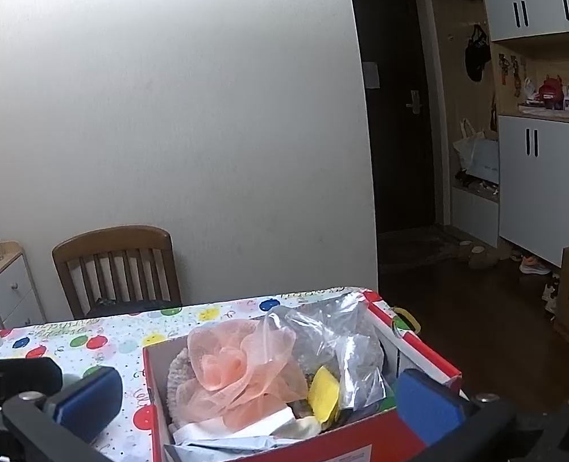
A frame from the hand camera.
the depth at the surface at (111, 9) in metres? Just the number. 1.184
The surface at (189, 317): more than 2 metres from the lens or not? Nope
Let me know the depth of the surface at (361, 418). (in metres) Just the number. 0.333
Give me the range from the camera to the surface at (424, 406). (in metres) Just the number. 0.104
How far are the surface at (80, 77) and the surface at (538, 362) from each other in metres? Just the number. 2.113
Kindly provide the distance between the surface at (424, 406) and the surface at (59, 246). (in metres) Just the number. 1.441
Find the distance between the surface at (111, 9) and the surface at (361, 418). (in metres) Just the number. 1.392
